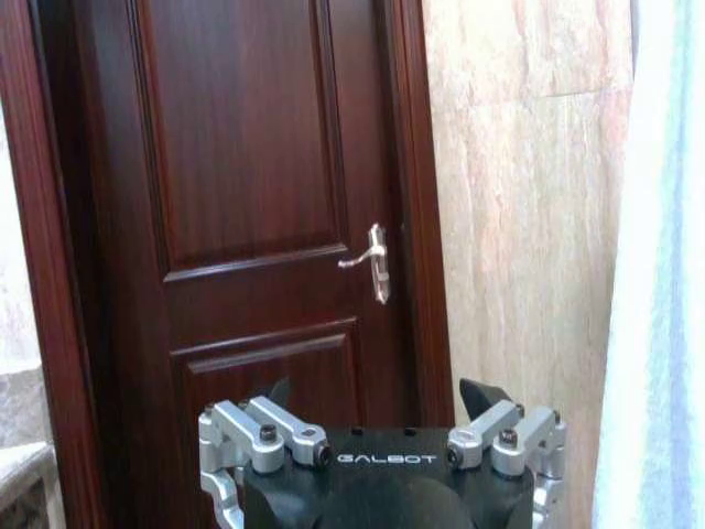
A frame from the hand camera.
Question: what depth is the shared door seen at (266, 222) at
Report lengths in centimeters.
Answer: 84.5 centimeters

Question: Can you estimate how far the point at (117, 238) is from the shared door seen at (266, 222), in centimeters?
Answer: 33.3 centimeters

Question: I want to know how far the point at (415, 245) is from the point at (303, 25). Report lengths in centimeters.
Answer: 47.0 centimeters

